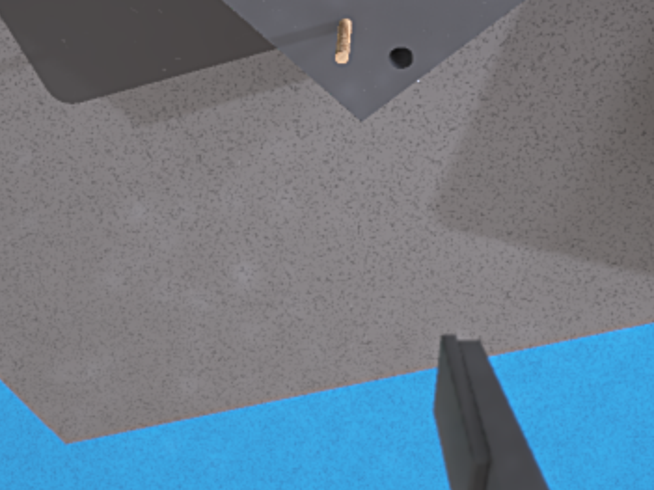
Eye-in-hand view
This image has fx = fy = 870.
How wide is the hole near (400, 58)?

approx. 0.01 metres

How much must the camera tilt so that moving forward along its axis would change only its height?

approx. 44°

